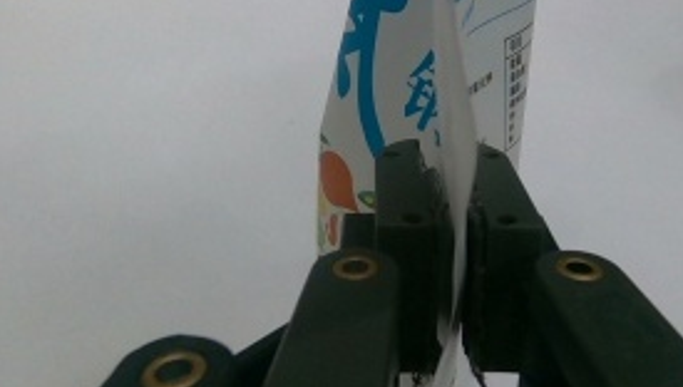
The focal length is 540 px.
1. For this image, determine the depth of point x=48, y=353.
Roughly 6.7 in.
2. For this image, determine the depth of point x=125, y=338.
Roughly 6.9 in.
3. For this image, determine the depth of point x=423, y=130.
Roughly 4.3 in.
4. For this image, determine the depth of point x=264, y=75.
Roughly 10.6 in.
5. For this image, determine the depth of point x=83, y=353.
Roughly 6.7 in.
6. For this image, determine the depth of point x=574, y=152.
Roughly 10.0 in.
